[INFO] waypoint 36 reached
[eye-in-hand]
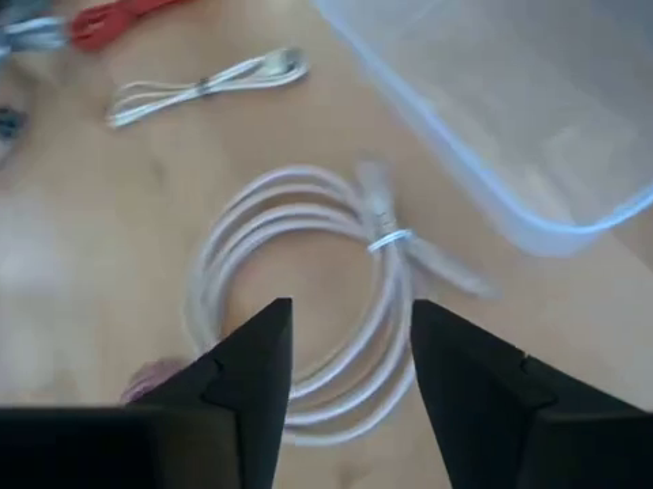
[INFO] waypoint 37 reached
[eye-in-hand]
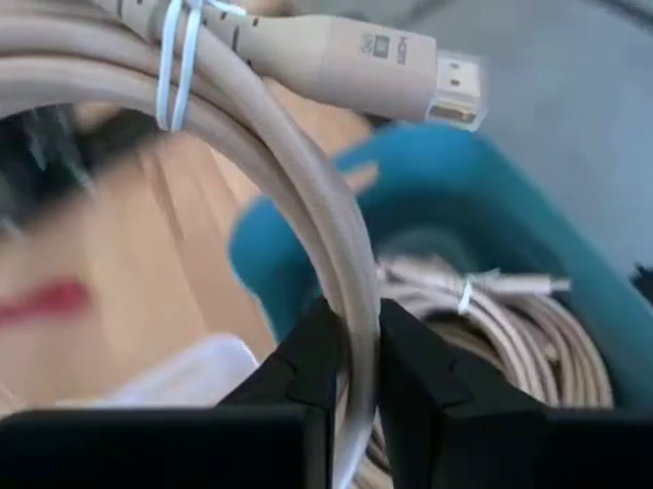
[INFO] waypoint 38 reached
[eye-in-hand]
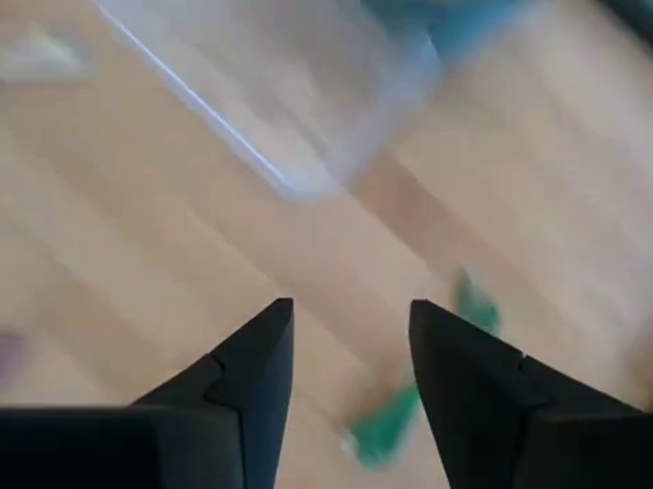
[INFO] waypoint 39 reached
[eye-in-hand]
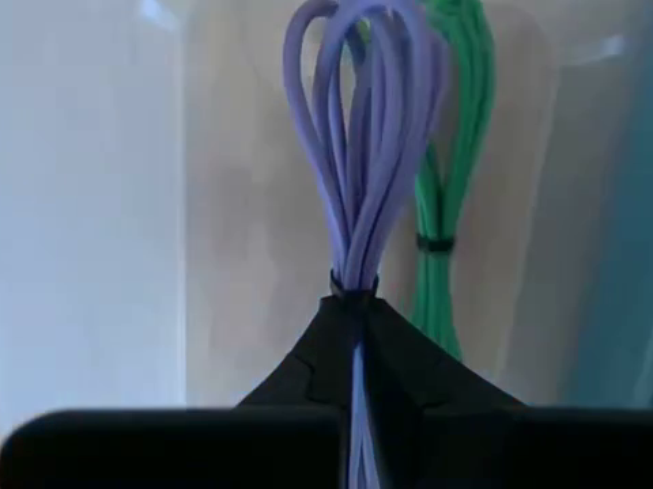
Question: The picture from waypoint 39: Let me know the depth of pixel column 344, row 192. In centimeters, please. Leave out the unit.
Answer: 10.4

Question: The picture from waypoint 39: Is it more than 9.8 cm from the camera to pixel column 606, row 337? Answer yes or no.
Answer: Yes.

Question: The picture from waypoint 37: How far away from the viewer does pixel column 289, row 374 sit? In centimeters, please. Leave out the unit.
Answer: 6.8

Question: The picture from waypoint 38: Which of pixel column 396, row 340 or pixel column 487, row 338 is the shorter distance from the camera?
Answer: pixel column 487, row 338

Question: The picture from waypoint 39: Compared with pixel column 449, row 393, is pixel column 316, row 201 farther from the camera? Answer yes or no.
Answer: Yes.

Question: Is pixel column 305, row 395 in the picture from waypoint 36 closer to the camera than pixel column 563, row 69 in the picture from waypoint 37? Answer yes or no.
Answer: Yes.

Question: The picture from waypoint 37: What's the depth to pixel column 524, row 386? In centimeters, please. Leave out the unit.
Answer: 25.7

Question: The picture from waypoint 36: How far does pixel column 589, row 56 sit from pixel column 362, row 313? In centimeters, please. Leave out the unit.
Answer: 19.0

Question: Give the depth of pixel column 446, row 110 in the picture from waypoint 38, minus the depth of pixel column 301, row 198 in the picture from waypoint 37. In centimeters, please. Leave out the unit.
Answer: 28.7

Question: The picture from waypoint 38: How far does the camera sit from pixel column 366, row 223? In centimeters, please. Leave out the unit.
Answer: 36.3

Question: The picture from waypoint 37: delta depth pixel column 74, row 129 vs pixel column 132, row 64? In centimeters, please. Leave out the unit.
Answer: 46.6

